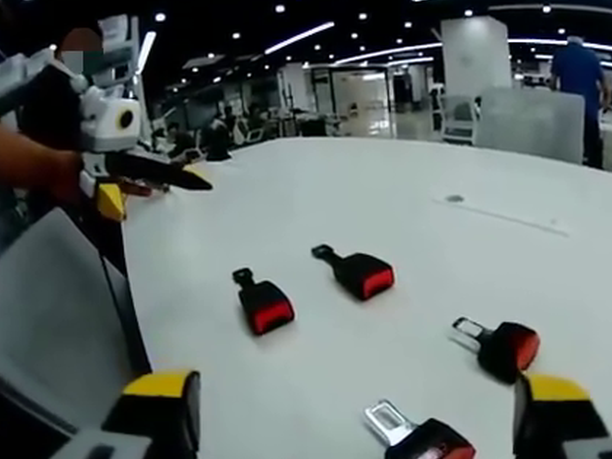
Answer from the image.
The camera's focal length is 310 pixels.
How much farther into the scene does the point at (539, 53) lie than the point at (86, 249)?
(1) 141.4 inches
(2) 31.2 inches
(3) 14.6 inches
(4) 66.4 inches
Answer:
1
How much farther into the scene does the point at (474, 309) lie than the point at (204, 426)?
(1) 1.1 inches
(2) 2.9 inches
(3) 4.7 inches
(4) 1.8 inches
Answer:
2
How much farther into the scene does the point at (417, 257) lie than the point at (276, 287)?
(1) 0.6 inches
(2) 1.4 inches
(3) 0.9 inches
(4) 2.3 inches
Answer:
4
is the camera less than 20 inches away from the point at (525, 261)
(1) No
(2) Yes
Answer:
2
Give an estimate of the distance between the point at (525, 261) and the point at (539, 53).
(1) 263.3 inches
(2) 168.2 inches
Answer:
1
